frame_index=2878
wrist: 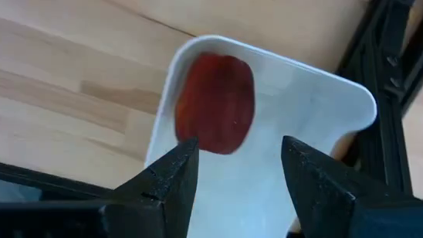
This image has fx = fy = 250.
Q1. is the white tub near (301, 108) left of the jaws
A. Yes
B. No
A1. B.

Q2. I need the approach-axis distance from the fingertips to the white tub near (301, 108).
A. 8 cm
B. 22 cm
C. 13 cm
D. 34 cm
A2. C.

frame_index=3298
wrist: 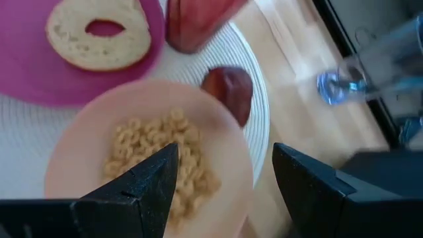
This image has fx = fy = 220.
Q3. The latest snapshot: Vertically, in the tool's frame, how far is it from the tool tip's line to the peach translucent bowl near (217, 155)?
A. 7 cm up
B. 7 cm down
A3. B.

